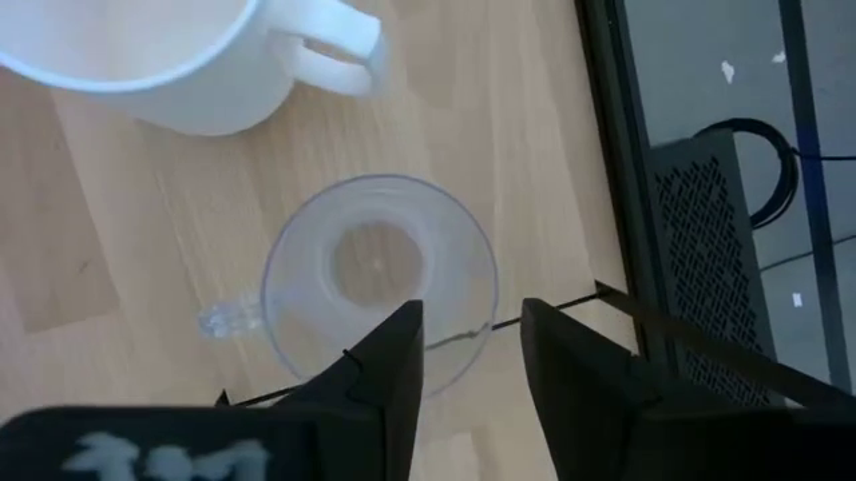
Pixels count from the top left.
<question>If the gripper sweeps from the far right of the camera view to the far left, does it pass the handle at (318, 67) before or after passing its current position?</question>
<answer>after</answer>
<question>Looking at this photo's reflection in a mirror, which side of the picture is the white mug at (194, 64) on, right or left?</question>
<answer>right</answer>
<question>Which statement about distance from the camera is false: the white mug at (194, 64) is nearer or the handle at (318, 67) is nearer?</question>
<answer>the handle is nearer</answer>
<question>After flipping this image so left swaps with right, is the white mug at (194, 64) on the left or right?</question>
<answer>right</answer>
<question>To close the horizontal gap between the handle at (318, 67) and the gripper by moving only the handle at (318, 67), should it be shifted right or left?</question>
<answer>right</answer>
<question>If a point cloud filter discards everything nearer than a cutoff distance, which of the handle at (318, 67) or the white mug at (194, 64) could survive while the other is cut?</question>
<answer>the handle</answer>
